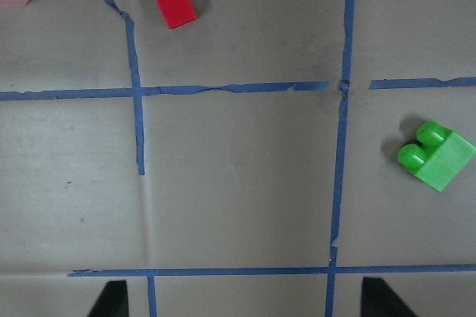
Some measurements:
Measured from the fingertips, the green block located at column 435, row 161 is 35.4 centimeters away.
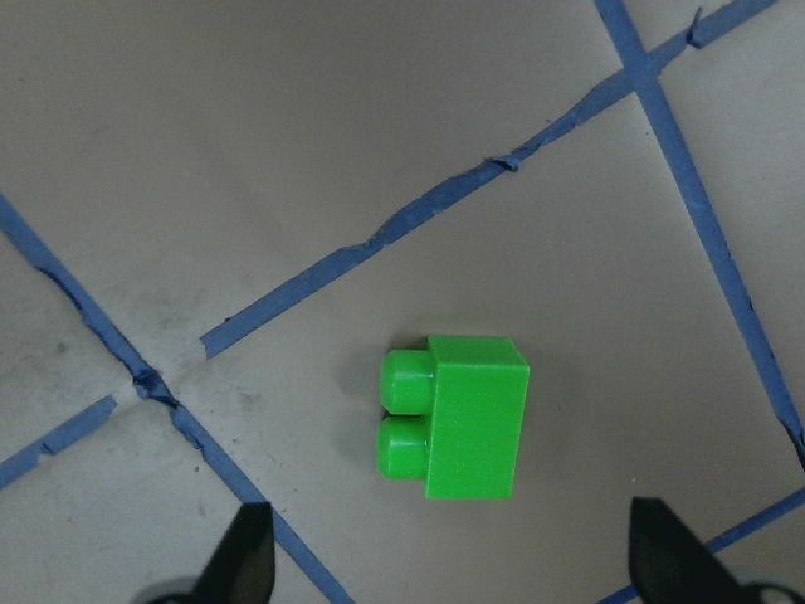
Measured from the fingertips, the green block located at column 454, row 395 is 7.5 centimeters away.
